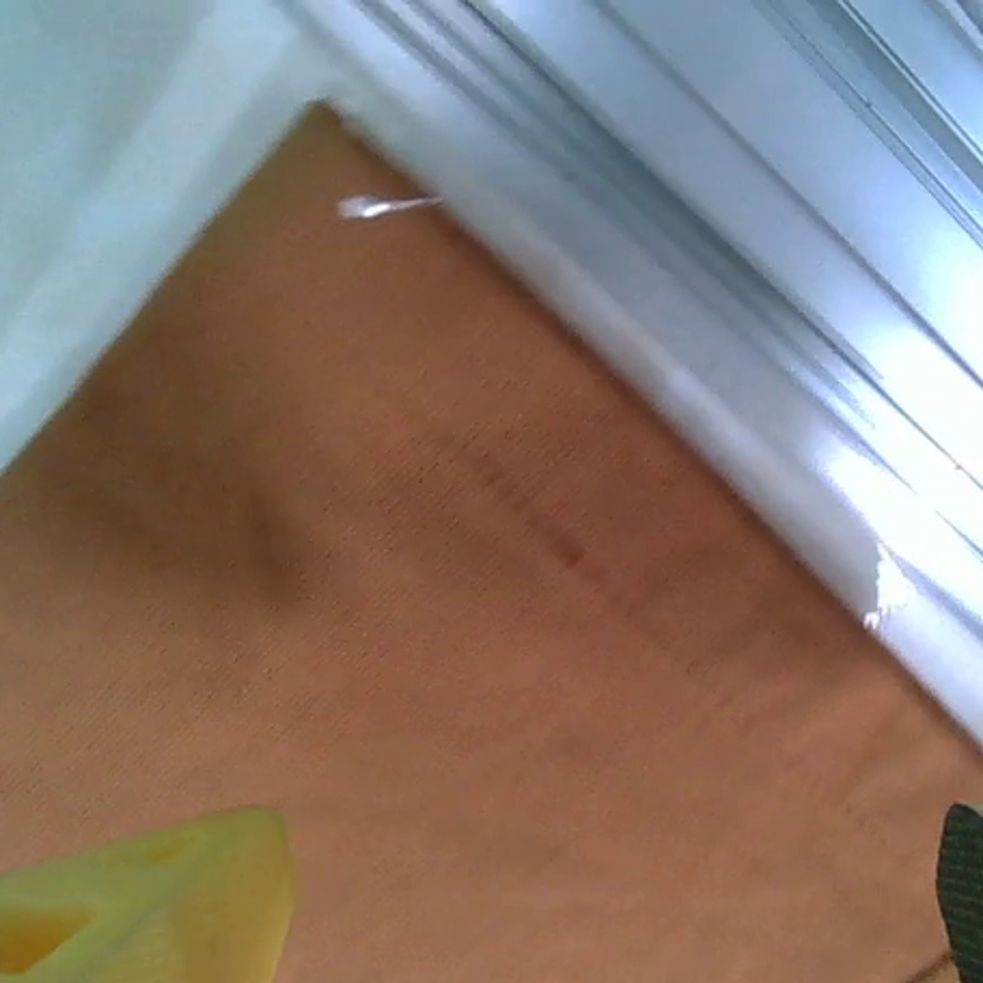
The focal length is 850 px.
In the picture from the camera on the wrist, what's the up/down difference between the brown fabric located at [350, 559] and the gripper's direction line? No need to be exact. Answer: Offset is 20 millimetres up.
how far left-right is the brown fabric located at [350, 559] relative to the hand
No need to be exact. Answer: 35 millimetres left, more or less.
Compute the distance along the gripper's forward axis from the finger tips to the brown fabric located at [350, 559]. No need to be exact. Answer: The brown fabric located at [350, 559]: 29 millimetres.
